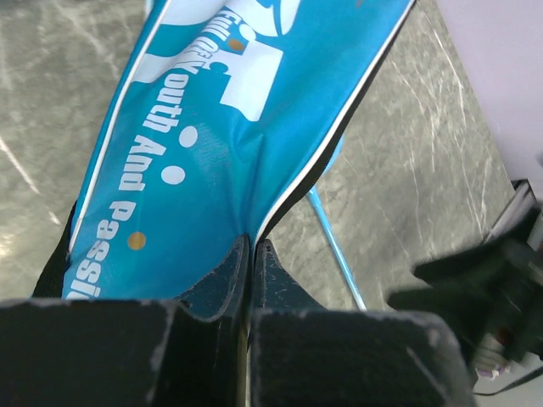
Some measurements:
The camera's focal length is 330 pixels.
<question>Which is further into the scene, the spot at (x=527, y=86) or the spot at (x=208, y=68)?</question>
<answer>the spot at (x=527, y=86)</answer>
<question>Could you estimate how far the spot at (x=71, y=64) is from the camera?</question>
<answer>about 24.3 cm</answer>
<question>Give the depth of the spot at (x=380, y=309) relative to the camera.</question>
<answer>about 37.4 cm</answer>
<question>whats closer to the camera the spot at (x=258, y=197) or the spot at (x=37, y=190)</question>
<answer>the spot at (x=258, y=197)</answer>
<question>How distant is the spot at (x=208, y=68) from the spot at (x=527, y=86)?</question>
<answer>about 55.9 cm</answer>
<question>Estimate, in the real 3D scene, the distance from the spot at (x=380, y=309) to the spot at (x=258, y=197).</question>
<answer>about 28.2 cm</answer>
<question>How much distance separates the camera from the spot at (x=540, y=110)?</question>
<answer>about 52.3 cm</answer>
